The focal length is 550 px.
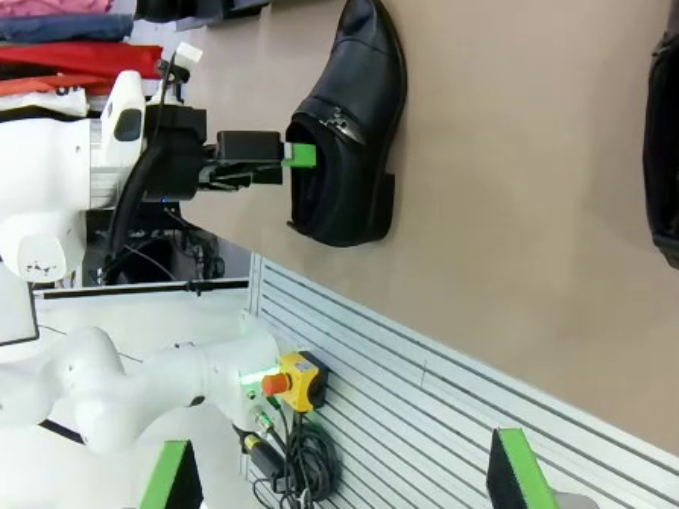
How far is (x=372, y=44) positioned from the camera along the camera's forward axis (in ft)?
1.736

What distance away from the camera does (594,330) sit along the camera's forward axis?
1.266 feet

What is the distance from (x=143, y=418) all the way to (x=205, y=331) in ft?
1.690

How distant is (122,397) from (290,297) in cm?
35.3

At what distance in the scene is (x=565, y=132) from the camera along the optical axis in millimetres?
399

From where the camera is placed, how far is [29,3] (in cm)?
157.0

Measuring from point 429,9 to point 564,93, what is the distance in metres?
0.181

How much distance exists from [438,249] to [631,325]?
20.5 centimetres

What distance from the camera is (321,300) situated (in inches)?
36.73

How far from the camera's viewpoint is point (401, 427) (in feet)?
2.543

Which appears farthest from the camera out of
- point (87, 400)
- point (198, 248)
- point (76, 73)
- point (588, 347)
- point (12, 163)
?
point (198, 248)

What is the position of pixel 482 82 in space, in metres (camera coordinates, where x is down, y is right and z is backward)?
(-0.152, 0.126, -0.463)

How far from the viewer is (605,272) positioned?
1.241ft

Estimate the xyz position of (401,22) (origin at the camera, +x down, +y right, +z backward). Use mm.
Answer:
(-243, 65, -542)

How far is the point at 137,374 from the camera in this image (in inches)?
34.53

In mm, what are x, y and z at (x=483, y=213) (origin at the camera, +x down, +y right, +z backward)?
(-37, 126, -473)

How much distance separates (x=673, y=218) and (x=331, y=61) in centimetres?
38.3

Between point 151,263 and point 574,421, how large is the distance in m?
3.469

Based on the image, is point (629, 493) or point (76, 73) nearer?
point (629, 493)

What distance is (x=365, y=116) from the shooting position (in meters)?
0.524

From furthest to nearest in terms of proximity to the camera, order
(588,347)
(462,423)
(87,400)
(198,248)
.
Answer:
1. (198,248)
2. (87,400)
3. (462,423)
4. (588,347)

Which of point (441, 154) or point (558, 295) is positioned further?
point (441, 154)

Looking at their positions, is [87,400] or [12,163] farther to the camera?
[87,400]
